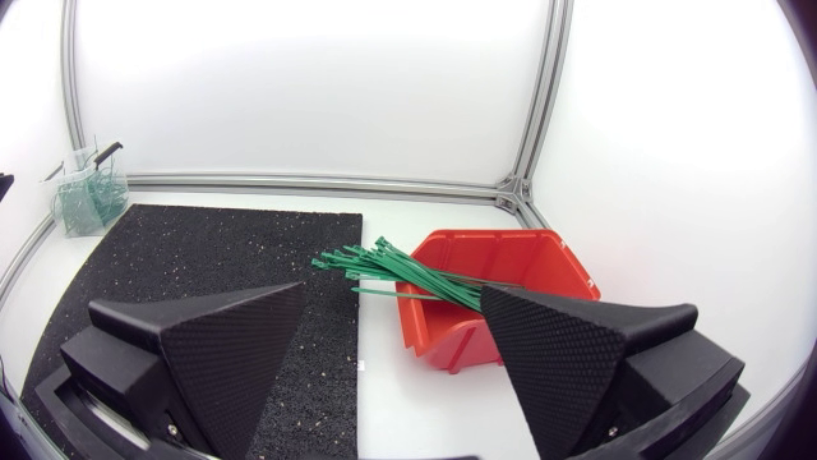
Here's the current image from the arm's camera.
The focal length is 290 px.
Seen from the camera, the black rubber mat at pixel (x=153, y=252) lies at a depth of 40 cm.
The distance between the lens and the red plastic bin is 26 cm.
